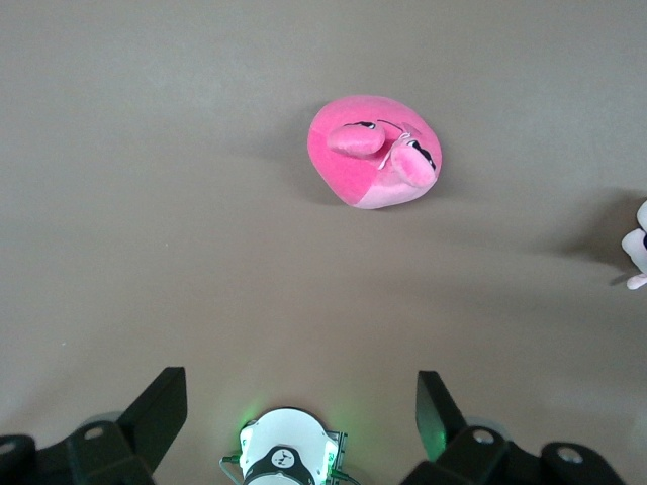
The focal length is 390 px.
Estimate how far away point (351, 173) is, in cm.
46.1
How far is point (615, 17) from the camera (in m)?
0.520
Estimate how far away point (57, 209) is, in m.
0.636
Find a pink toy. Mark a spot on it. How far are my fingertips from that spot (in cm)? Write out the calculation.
Where the fingertips would meet: pixel (301, 394), depth ≈ 16.4 cm
Pink toy: pixel (374, 151), depth ≈ 40.7 cm
Ahead = object depth - fingertip depth = 40.7 - 16.4 = 24.3 cm
Right of the fingertips ≈ 6.0 cm
Down from the fingertips ≈ -16.2 cm
Total distance = sqrt(ahead^2 + right^2 + down^2) = sqrt(24.3^2 + 6.0^2 + (-16.2)^2) = 29.8 cm
